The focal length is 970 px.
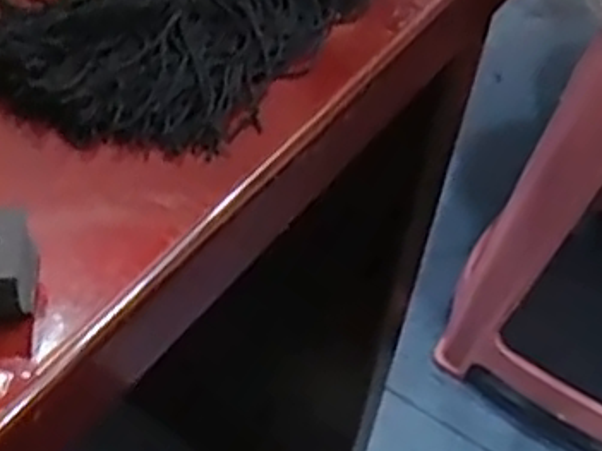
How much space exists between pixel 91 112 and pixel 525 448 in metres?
0.880

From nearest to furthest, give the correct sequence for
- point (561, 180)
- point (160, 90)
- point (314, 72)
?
1. point (160, 90)
2. point (314, 72)
3. point (561, 180)

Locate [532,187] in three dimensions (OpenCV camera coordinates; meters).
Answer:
(0.247, -0.041, 1.085)

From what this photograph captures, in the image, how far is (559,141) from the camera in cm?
102.5

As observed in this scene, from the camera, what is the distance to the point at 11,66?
1.231 ft

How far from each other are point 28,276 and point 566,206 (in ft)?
2.561

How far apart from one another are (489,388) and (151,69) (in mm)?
892

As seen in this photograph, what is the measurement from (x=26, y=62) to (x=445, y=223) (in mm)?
1156

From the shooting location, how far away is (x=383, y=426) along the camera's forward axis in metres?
1.138

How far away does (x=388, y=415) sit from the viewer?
45.46 inches

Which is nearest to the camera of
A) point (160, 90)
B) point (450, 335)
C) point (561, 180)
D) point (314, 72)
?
point (160, 90)

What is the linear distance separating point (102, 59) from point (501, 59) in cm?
117.7

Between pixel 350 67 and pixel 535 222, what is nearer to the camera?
pixel 350 67

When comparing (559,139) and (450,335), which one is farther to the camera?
(450,335)

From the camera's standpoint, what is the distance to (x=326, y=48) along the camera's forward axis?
1.420 feet

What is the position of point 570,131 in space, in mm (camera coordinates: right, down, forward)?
(263, -93, 1000)

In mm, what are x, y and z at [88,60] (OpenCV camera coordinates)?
(-87, -68, 392)

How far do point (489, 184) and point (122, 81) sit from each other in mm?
1219

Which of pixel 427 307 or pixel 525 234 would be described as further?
pixel 427 307

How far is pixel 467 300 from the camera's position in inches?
47.31

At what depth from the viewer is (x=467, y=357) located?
1.175m

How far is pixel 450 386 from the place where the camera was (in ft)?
3.901

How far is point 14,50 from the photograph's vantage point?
1.234ft
